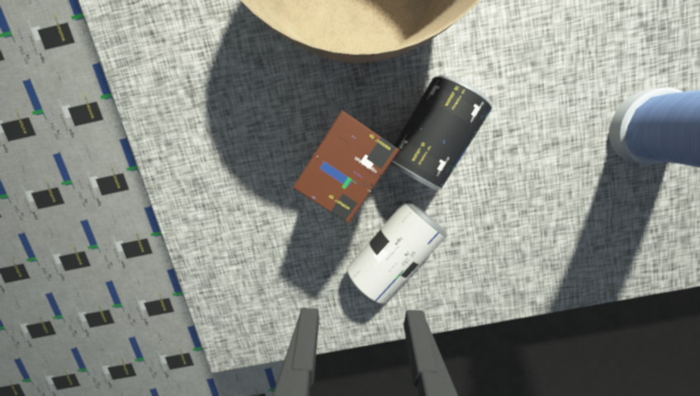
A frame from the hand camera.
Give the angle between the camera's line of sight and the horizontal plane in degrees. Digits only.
77
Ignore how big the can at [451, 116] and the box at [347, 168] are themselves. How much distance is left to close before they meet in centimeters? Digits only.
0.8
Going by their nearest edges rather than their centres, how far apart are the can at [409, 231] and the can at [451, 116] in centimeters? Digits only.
2.8
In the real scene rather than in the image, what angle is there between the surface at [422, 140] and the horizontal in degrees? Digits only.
29
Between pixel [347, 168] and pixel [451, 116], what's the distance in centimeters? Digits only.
13.3
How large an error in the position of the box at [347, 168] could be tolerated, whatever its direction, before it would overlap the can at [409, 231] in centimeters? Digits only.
5.6
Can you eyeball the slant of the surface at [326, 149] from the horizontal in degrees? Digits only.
0
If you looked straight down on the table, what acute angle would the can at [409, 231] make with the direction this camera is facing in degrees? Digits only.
37
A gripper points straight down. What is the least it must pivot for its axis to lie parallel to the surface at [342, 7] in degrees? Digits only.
90
